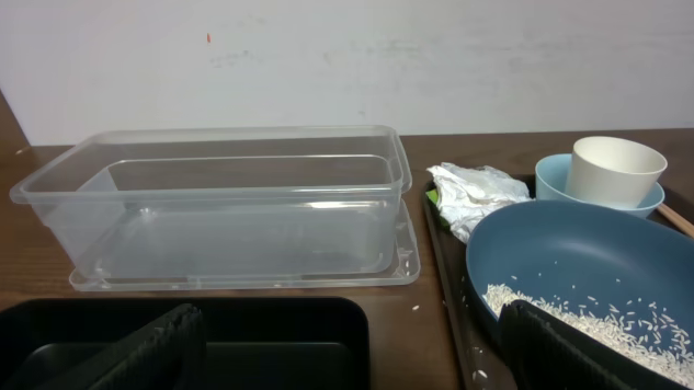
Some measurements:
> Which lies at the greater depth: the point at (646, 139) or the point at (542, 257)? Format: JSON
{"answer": "point at (646, 139)"}
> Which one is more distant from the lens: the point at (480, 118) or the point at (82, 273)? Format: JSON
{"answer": "point at (480, 118)"}
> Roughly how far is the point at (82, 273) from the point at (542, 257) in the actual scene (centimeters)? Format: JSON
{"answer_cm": 43.0}
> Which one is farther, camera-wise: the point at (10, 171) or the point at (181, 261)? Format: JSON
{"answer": "point at (10, 171)"}
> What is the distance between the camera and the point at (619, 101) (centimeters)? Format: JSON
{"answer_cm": 58.3}
